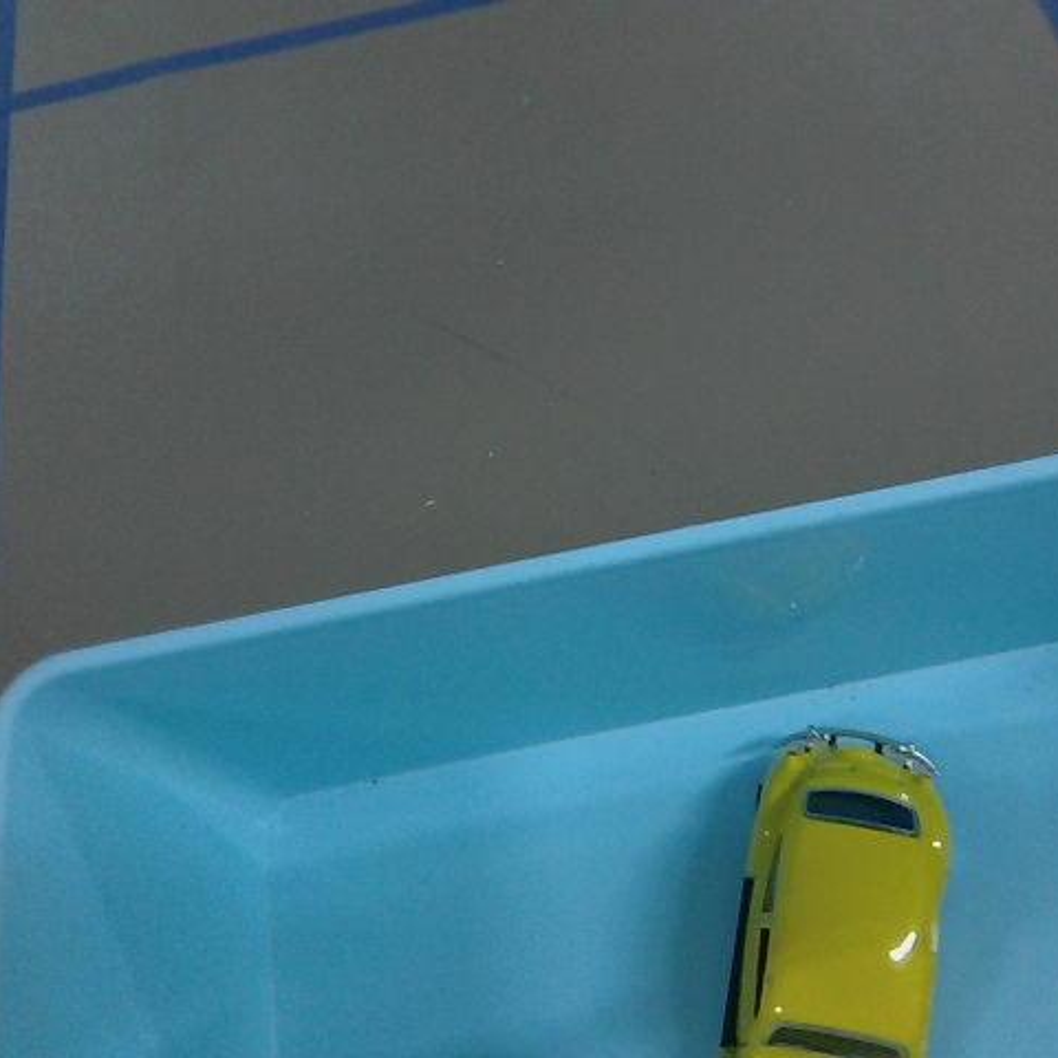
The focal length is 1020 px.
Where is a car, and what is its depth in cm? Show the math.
Position in the image: (847, 849)
Edge pixels: (742, 887), (937, 912)
Size in the image = √((937 - 742)² + (912 - 887)²) = 197 px
Real size ≈ 4.7 cm
Depth = focal length × real size / size in the image = 1020 × 4.7 / 197 = 24.3 cm
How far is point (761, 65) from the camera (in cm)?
39.5
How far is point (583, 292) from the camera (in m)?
0.359
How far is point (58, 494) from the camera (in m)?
0.343
